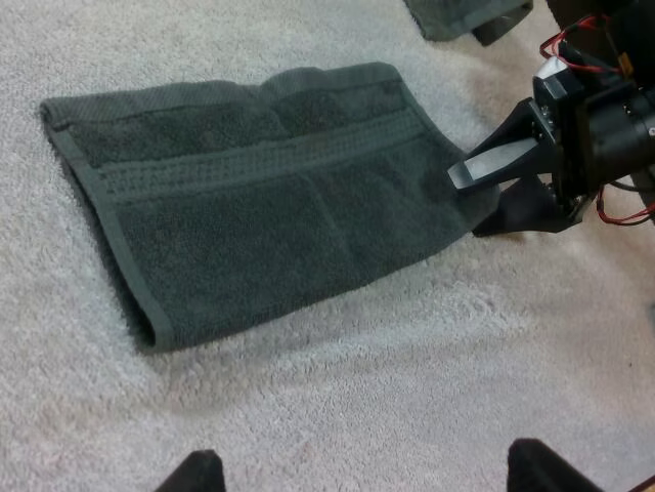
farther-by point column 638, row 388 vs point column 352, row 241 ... 10.8cm.
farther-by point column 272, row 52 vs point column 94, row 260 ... 11.2cm.
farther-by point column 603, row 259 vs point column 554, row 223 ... 9.7cm.
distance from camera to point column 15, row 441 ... 24.3cm.
